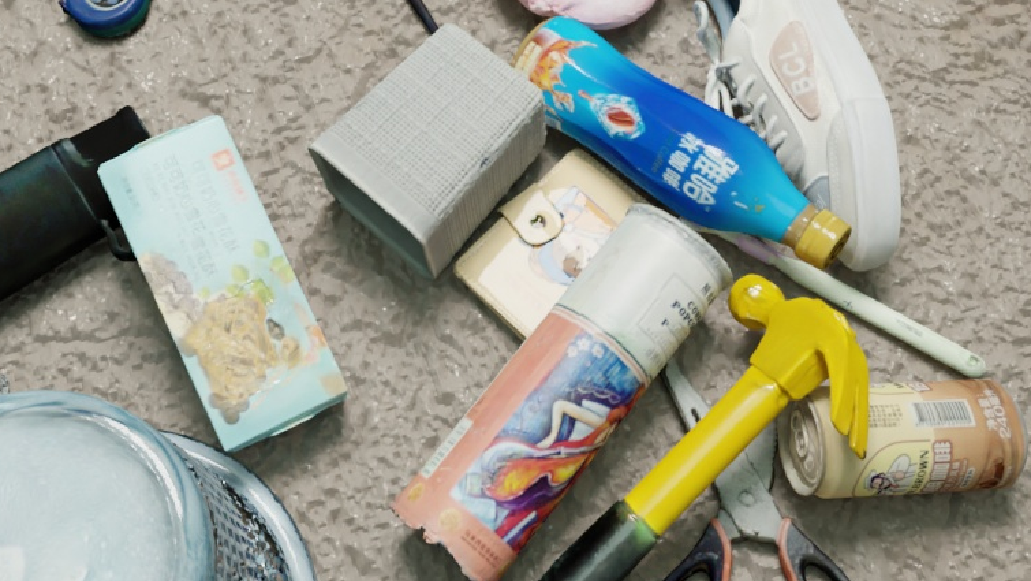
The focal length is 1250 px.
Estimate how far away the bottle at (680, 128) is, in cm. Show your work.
Edge pixels: (517, 50), (841, 250)
True size ≈ 22.2 cm
Apparent size = √((841 − 517)² + (250 − 50)²) = 381 px
Distance = focal length × true size / apparent size = 1250 × 22.2 / 381 = 72.8 cm
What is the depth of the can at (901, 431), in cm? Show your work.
Edge pixels: (778, 445), (1024, 432)
True size ≈ 13.1 cm
Apparent size = √((1024 − 778)² + (445 − 432)²) = 246 px
Distance = focal length × true size / apparent size = 1250 × 13.1 / 246 = 66.6 cm
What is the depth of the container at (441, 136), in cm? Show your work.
Edge pixels: (503, 58), (363, 226)
True size ≈ 12.8 cm
Apparent size = √((503 − 363)² + (226 − 58)²) = 219 px
Distance = focal length × true size / apparent size = 1250 × 12.8 / 219 = 73.1 cm
